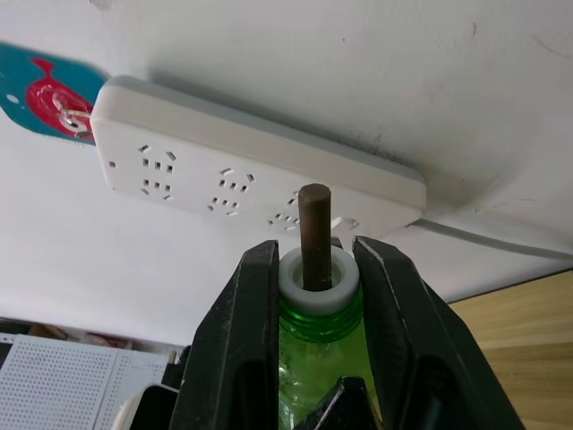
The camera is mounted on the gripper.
the spot at (67, 58) depth	6 inches
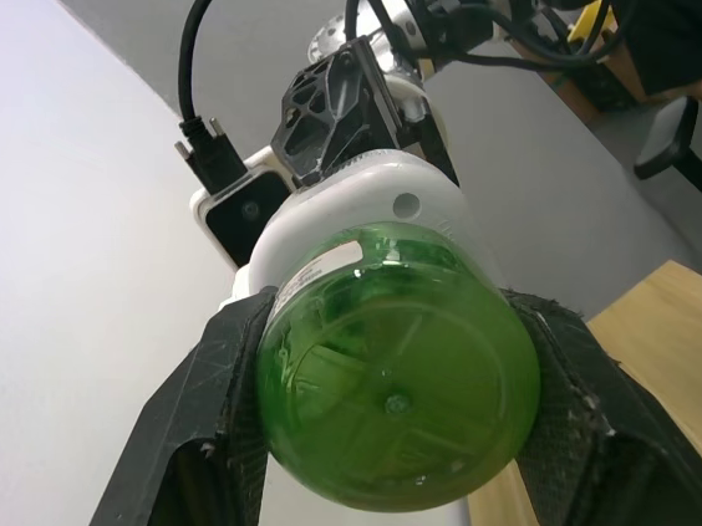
the spot at (204, 220) depth	8 inches
